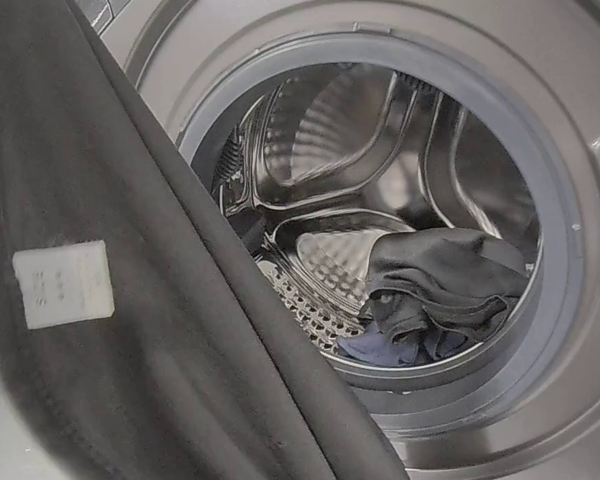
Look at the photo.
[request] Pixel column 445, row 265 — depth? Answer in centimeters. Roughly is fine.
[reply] approx. 33 centimeters
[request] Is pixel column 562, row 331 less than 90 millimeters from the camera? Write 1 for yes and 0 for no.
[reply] 0
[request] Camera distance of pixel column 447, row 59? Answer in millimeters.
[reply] approx. 179 millimeters
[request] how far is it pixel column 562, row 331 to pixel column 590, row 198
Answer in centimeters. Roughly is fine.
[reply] approx. 9 centimeters
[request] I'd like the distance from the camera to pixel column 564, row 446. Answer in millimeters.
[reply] approx. 207 millimeters
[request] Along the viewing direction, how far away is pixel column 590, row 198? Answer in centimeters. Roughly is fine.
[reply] approx. 17 centimeters
